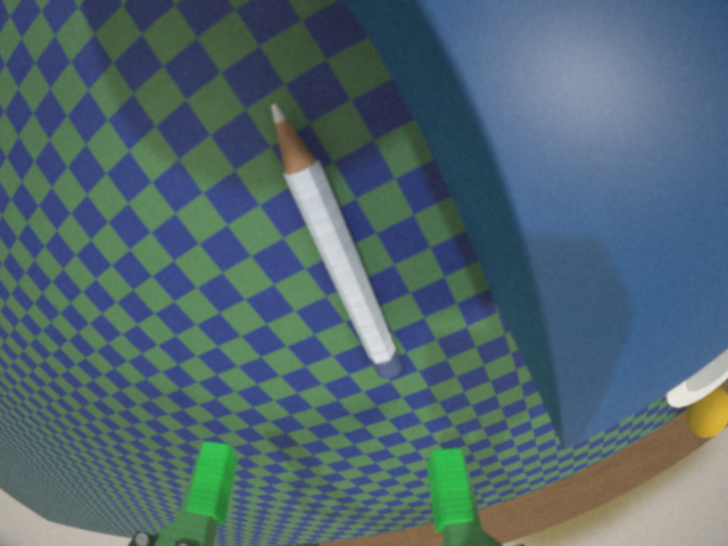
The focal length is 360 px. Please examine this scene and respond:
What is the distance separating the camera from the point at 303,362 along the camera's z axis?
0.428ft

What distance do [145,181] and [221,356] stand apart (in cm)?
7.2

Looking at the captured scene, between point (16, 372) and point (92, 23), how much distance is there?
0.207 meters

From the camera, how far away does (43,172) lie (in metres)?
0.083

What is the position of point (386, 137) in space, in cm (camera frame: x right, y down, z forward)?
(0.6, -3.5, 8.8)

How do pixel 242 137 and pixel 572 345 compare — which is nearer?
pixel 572 345

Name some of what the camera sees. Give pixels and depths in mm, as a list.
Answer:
- ball (709,413): 153 mm
- block (598,178): 34 mm
- pencil (336,247): 95 mm

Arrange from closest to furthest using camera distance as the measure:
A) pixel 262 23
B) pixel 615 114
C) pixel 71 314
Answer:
pixel 615 114 → pixel 262 23 → pixel 71 314

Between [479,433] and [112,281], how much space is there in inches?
7.14

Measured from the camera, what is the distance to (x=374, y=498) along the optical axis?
0.677 ft

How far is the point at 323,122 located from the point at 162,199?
0.053m

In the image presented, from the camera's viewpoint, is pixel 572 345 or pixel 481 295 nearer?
pixel 572 345

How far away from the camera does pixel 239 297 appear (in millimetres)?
113

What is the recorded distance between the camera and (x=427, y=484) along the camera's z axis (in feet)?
0.645

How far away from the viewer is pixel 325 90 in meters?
0.081

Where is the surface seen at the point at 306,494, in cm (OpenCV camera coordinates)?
(-3.6, 14.4, 20.0)

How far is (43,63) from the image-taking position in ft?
0.210

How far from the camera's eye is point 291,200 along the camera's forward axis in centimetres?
9.7
